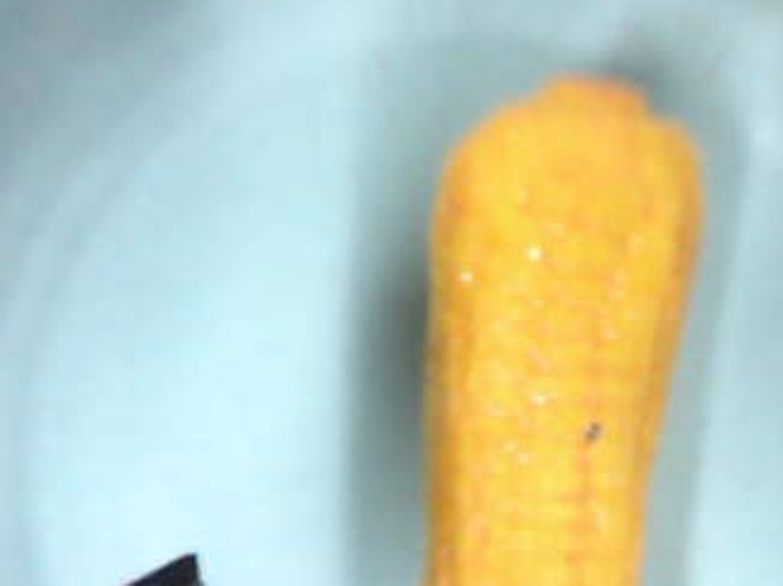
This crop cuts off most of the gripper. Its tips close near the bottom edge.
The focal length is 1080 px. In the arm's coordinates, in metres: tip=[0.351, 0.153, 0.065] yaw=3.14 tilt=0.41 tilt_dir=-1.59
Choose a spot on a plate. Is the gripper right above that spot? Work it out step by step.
Plate: at (99, 335)
Going straight down, the gripper lands at: (535, 562)
Gap right in the picture ≈ -0.074 m
Gap up in the picture ≈ 0.033 m
Picture right, in the arm's axes = (cos(yaw), sin(yaw)) = (cos(3.14), sin(3.14)) = (-1.000, 0.002)
Picture up, in the arm's axes = (-sin(yaw), cos(yaw)) = (-0.002, -1.000)
Move = gap right × picture right + gap up × picture up = -0.074 × (-1.000, 0.002) + 0.033 × (-0.002, -1.000) = (0.074, -0.033) m
Goal = tip + move = (0.351, 0.153) + (0.074, -0.033) = (0.425, 0.120) m
Length of the move = √(0.074² + (-0.033)²) = 0.081 m
Lined up (within 0.02 m)? 0.081 ≥ 0.02, so no
